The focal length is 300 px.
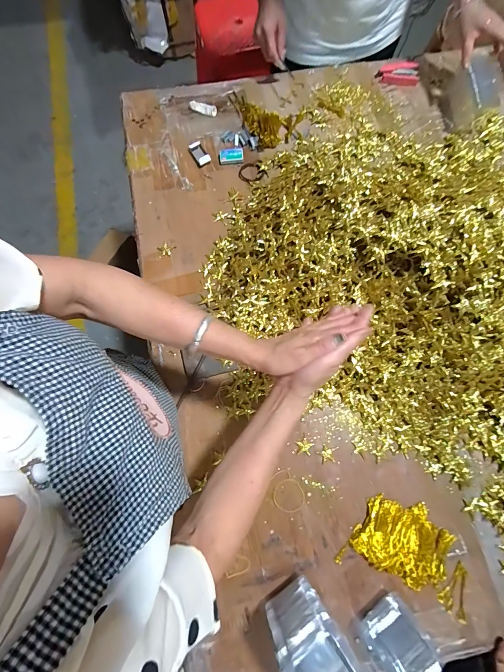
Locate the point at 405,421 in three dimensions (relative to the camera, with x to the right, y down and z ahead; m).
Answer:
(0.284, 0.159, 0.563)

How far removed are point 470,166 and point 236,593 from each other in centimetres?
95.7

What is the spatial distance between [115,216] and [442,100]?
140.4cm

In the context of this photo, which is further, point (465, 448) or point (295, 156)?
point (295, 156)

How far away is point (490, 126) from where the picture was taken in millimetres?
717

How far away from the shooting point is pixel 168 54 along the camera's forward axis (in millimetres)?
1689

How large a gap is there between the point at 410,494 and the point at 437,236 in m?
0.443

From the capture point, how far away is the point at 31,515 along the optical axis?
0.178 meters

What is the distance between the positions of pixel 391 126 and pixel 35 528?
0.932 metres

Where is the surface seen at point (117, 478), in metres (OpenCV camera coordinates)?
(-0.100, 0.106, 0.227)

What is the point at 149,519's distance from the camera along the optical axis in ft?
0.753

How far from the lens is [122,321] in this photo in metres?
0.343

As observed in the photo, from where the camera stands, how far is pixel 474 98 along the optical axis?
64.5 cm

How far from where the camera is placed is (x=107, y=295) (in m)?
0.326

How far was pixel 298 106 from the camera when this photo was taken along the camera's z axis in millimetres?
732

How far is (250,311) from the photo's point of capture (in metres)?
0.578

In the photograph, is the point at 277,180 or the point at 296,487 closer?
the point at 296,487

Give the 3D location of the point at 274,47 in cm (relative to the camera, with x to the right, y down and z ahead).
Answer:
(5.1, -64.2, 67.8)

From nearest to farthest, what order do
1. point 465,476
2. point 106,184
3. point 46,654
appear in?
point 46,654, point 465,476, point 106,184

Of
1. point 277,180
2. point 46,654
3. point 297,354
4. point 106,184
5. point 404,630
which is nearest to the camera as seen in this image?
point 46,654

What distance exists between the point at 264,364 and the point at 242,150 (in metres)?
0.564

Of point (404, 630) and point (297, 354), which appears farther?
point (404, 630)

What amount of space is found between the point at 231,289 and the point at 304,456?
1.119 feet
